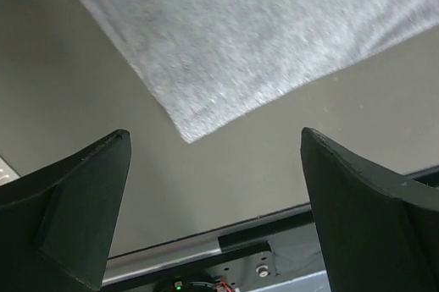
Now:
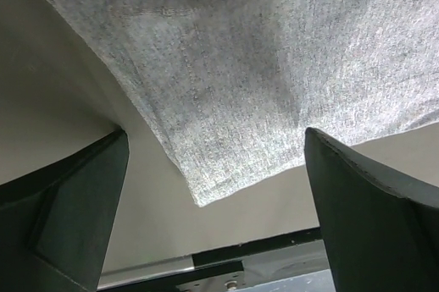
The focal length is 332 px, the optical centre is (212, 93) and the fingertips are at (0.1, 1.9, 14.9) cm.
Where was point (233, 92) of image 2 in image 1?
[182, 15]
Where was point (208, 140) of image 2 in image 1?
[174, 66]
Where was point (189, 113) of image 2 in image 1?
[148, 35]
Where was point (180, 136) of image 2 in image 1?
[146, 58]
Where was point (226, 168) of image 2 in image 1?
[198, 95]
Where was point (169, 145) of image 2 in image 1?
[139, 67]
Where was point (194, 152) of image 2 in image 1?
[165, 77]
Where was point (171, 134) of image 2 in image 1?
[139, 56]
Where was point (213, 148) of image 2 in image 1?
[180, 73]
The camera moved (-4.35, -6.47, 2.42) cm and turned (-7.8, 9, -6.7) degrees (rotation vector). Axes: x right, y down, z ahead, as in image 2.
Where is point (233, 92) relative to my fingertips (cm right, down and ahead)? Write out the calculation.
Match in image 1: (182, 15)
Lens distortion: small
Without the rotation = (182, 15) rotated by (7.8, -9, 6.7) degrees = (139, -44)
Shift in y = -44 - 92 = -136 px
Pixels from centre = -44 - 93 = -137 px
Depth = (focal length * move down - pixels from centre * move ahead) / shift = (332 * (-6.47) - (-137) * 2.42) / (-136) = (-2148.04 - (-331.54)) / (-136) = -1816.5 / (-136) = 13.4 cm
Right of the camera = (x - centre x) * depth / focal length = (233 - 212) * 13.4 / 332 = 0.8 cm
Down from the camera = (y - centre y) * depth / focal length = (92 - 93) * 13.4 / 332 = 0.0 cm
Offset = (right, down, depth) - fingertips = (0.8, 0.0, 13.4) - (0.1, 1.9, 14.9) = (0.7, -1.9, -1.5) cm
If I closed now, would that point be between the fingertips? no
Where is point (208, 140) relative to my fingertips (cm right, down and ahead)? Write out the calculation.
Match in image 1: (174, 66)
Lens distortion: small
Without the rotation = (174, 66) rotated by (7.8, -9, 6.7) degrees = (125, 10)
Shift in y = 10 - 140 = -130 px
Pixels from centre = 10 - 93 = -83 px
Depth = (focal length * move down - pixels from centre * move ahead) / shift = (332 * (-6.47) - (-83) * 2.42) / (-130) = (-2148.04 - (-200.86)) / (-130) = -1947.18 / (-130) = 15.0 cm
Right of the camera = (x - centre x) * depth / focal length = (208 - 212) * 15.0 / 332 = -0.2 cm
Down from the camera = (y - centre y) * depth / focal length = (140 - 93) * 15.0 / 332 = 2.1 cm
Offset = (right, down, depth) - fingertips = (-0.2, 2.1, 15.0) - (0.1, 1.9, 14.9) = (-0.3, 0.2, 0.1) cm
If I closed now, would that point be between the fingertips? yes
